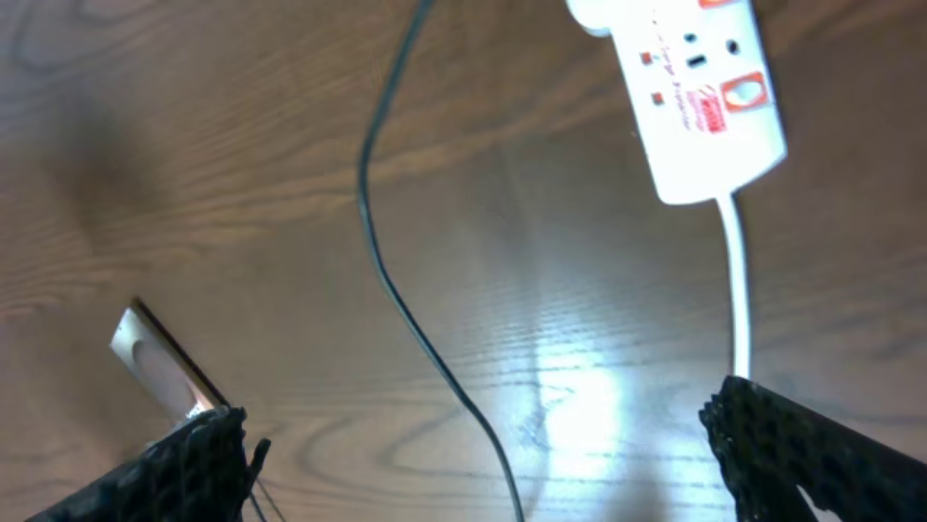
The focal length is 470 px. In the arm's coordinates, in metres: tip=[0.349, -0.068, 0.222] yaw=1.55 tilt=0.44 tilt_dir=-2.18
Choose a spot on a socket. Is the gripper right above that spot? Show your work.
Socket: pixel (687, 41)
Going straight down, the gripper lands at: (590, 249)
Offset right in the picture ≈ 0.047 m
Offset up in the picture ≈ 0.118 m
Picture right, in the arm's axes = (cos(yaw), sin(yaw)) = (cos(1.55), sin(1.55)) = (0.021, 1.000)
Picture up, in the arm's axes = (-sin(yaw), cos(yaw)) = (-1.000, 0.021)
Move = offset right × picture right + offset up × picture up = 0.047 × (0.021, 1.000) + 0.118 × (-1.000, 0.021) = (-0.117, 0.049) m
Goal = tip + move = (0.349, -0.068) + (-0.117, 0.049) = (0.232, -0.019) m
Length of the move = √((-0.117)² + 0.049²) = 0.127 m
Lined up (within 0.02 m)? 0.127 ≥ 0.02, so no
